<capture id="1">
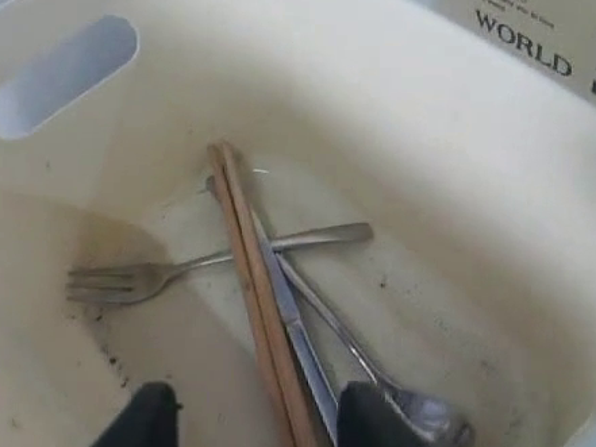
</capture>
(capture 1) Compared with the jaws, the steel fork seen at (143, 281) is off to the left.
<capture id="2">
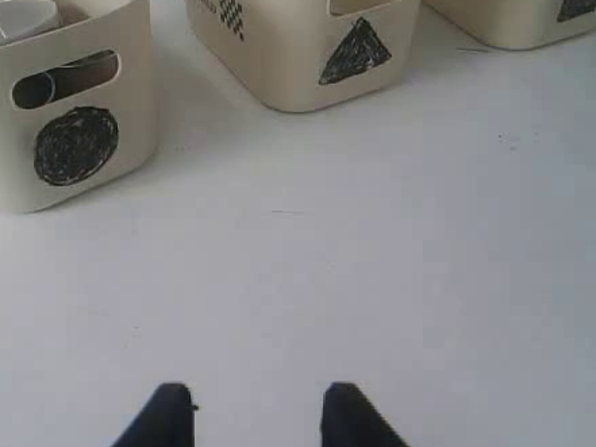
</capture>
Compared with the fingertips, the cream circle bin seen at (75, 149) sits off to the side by 12.8 cm to the left.
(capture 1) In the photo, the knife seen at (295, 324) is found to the right of the gripper.
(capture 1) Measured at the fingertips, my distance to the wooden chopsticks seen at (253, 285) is 20.7 cm.
